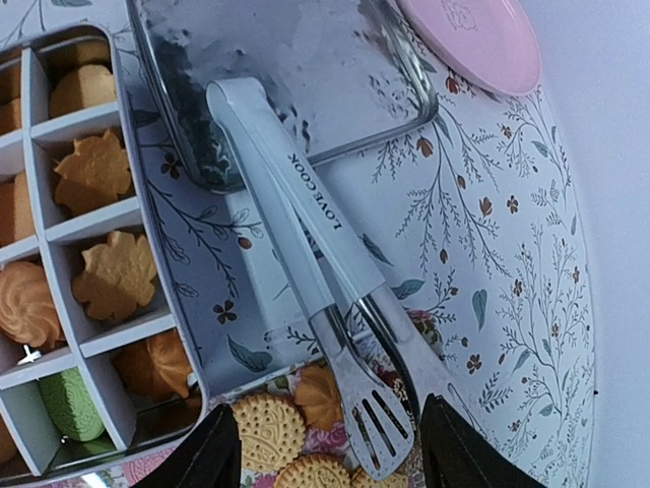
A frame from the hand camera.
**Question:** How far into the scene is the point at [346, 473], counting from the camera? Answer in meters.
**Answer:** Roughly 0.181 m from the viewpoint.

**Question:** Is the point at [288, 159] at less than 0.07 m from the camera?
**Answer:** no

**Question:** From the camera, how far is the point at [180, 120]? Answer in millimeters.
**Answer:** Around 169 mm.

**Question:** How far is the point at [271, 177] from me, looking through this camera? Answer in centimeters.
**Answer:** About 15.0 cm.

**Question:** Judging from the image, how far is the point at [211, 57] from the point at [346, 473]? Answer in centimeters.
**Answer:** Estimated: 26.5 cm.

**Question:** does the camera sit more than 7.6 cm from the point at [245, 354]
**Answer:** yes

